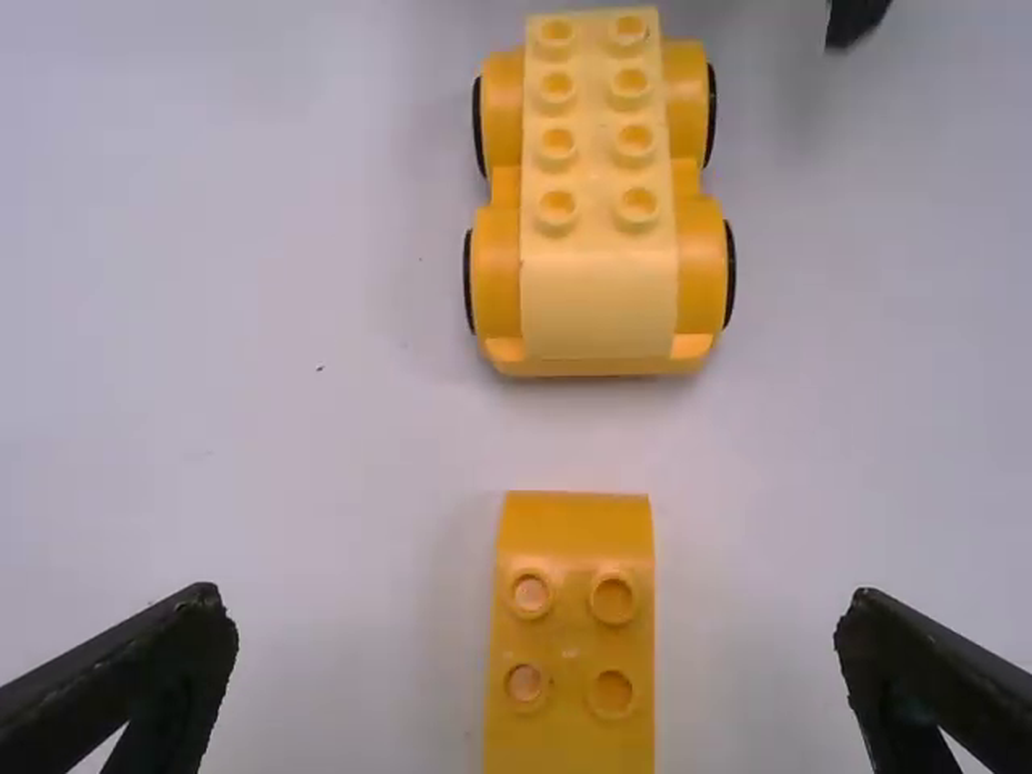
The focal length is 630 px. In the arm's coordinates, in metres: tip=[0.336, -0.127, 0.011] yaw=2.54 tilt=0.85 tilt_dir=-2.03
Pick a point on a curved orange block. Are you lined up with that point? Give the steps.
Curved orange block: pixel (573, 631)
Where the gripper would land if it went straight down: (553, 626)
Offset right in the picture ≈ 0.004 m
Offset up in the picture ≈ -0.001 m
Picture right, in the arm's axes = (cos(yaw), sin(yaw)) = (cos(2.54), sin(2.54)) = (-0.824, 0.566)
Picture up, in the arm's axes = (-sin(yaw), cos(yaw)) = (-0.566, -0.824)
Move = offset right × picture right + offset up × picture up = 0.004 × (-0.824, 0.566) + (-0.001) × (-0.566, -0.824) = (-0.003, 0.003) m
Goal = tip + move = (0.336, -0.127) + (-0.003, 0.003) = (0.333, -0.124) m
Distance to move = √((-0.003)² + 0.003²) = 0.004 m
Lined up (within 0.02 m)? 0.004 < 0.02, so yes
